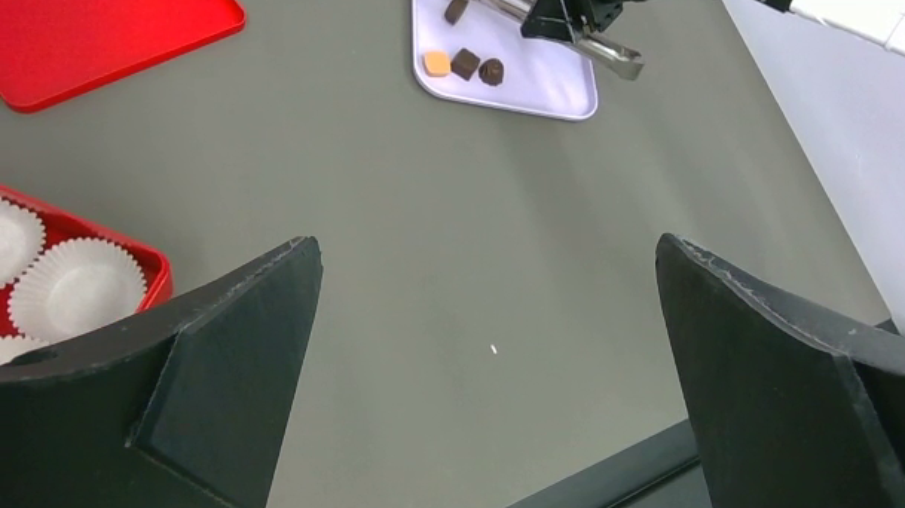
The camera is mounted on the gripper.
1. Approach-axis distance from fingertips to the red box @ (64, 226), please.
13.6 cm more.
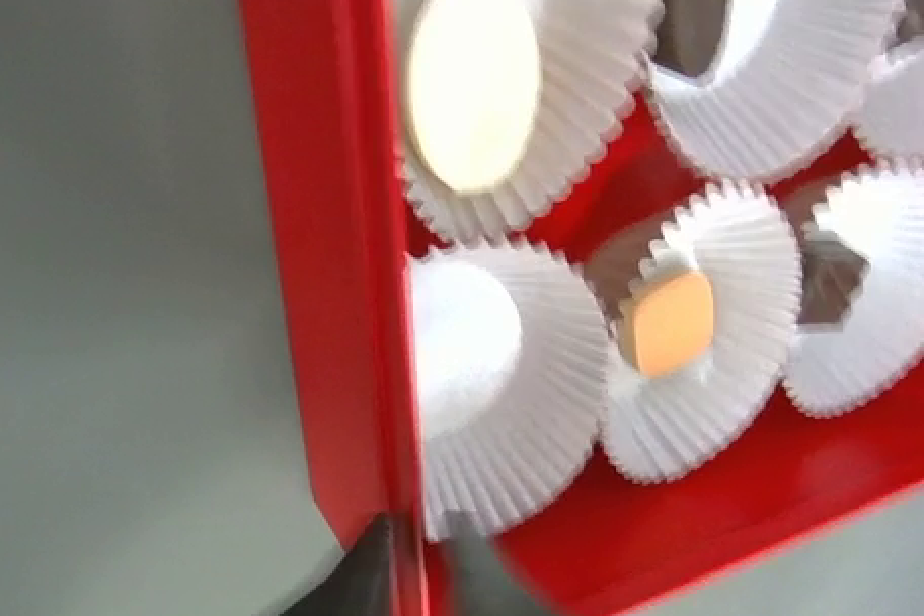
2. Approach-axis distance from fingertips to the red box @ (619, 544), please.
2.5 cm more.
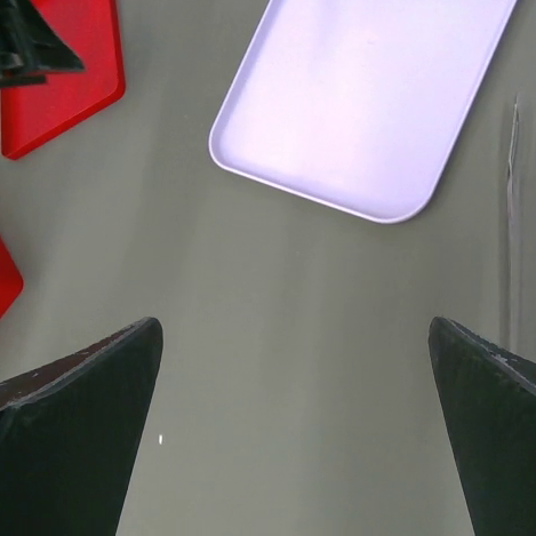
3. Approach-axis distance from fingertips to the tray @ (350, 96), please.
27.8 cm more.
